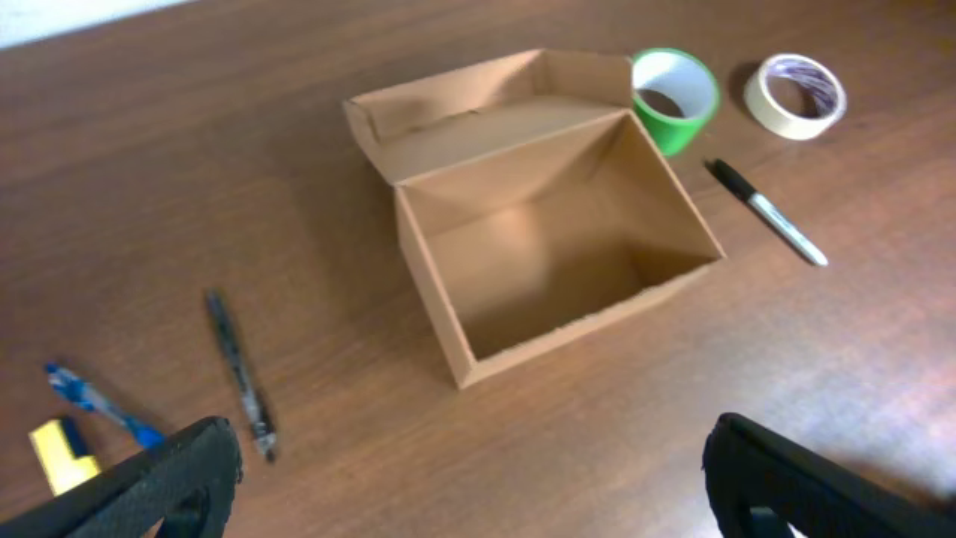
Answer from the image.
The blue pen at column 75, row 389 — depth? A rough figure will do. Write numbers in words.
Answer: Thirty-five centimetres
Side offset from my fingertips to the blue pen at column 75, row 389? A rough figure will do. Write numbers in words.
Answer: Left by twenty-nine centimetres
